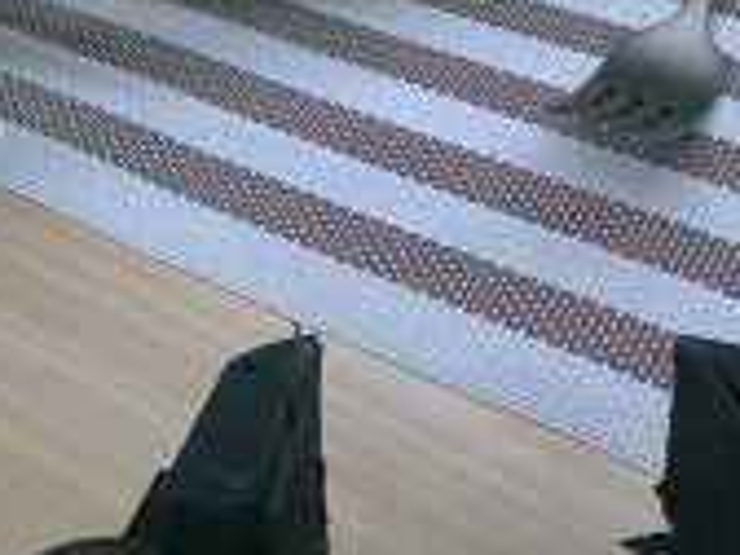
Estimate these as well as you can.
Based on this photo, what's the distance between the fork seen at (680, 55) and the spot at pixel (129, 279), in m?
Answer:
0.118 metres
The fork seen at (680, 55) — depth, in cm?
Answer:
19.5 centimetres
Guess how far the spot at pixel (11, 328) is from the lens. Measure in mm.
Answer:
177 millimetres
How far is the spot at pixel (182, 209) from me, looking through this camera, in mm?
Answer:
189 millimetres
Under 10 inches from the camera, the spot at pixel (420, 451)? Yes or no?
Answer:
yes
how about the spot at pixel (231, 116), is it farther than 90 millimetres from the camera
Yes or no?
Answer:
yes
